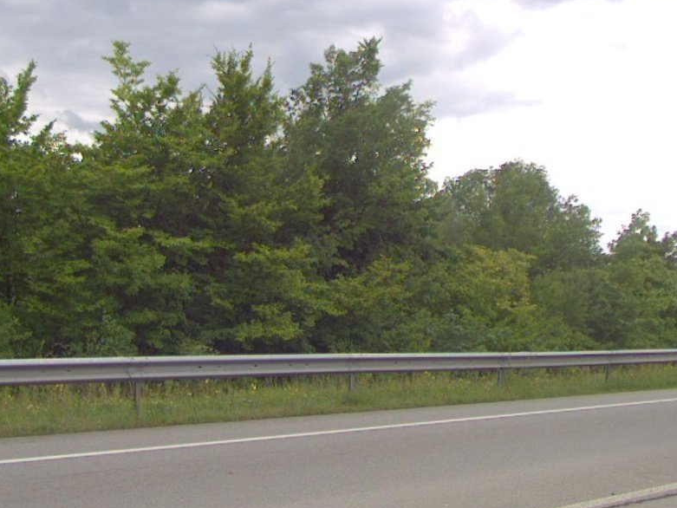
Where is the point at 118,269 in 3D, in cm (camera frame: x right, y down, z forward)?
(-429, 27, 1623)

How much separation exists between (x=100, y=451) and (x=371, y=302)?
39.2 ft

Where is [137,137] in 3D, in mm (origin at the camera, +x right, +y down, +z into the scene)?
(-4365, -2439, 18231)

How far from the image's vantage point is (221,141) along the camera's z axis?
19474mm

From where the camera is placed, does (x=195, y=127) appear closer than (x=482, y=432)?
No

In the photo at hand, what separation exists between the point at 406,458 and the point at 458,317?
44.6ft

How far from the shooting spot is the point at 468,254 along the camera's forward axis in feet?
88.3

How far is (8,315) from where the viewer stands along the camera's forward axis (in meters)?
13.9

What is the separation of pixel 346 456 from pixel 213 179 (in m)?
13.3

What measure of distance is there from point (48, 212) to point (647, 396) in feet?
41.0

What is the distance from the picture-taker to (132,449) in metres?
8.27

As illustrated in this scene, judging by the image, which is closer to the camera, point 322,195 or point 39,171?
point 39,171

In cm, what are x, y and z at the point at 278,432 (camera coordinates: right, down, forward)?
(-69, 196, 967)

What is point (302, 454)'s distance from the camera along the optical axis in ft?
27.4

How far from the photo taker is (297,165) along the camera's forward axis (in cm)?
2392

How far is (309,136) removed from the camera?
24.9 metres

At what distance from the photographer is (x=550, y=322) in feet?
80.7

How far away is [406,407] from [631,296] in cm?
1720

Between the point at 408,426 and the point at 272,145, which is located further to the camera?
the point at 272,145

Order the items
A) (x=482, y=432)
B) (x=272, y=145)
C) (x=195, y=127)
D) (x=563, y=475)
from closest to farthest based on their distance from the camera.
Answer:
(x=563, y=475) → (x=482, y=432) → (x=195, y=127) → (x=272, y=145)

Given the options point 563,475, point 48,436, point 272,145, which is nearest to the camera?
point 563,475

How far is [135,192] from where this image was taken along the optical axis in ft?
59.2

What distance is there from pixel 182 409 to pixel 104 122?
10.3 metres
